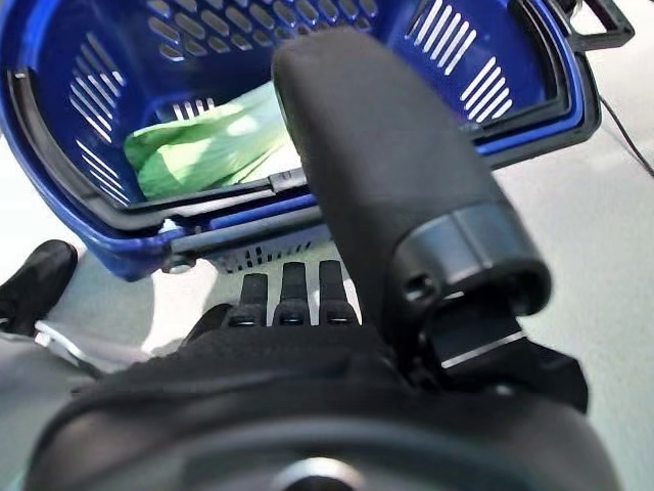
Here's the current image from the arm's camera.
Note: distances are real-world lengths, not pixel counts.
- Measure how far the spot at column 581, row 130 and the spot at column 182, row 241 are from each other.
- About 322 millimeters
- Measure the straight-line distance from the spot at column 613, row 448 to the spot at column 185, row 188.
- About 743 millimeters
- How much further from the lens than the spot at column 581, row 130 is the spot at column 185, row 188?
- About 108 millimeters
- From the camera, how far is the spot at column 182, row 241?
- About 195 millimeters
- what depth is the spot at column 613, row 448 at
- About 482 millimeters
